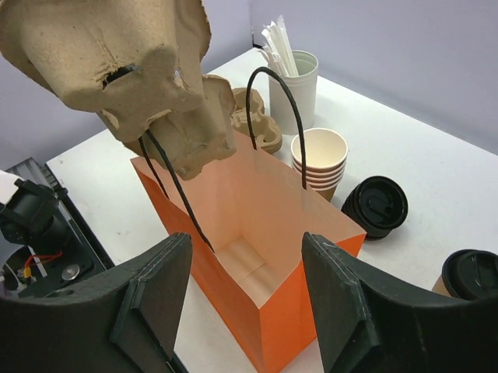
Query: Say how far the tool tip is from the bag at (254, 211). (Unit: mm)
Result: 296 mm.
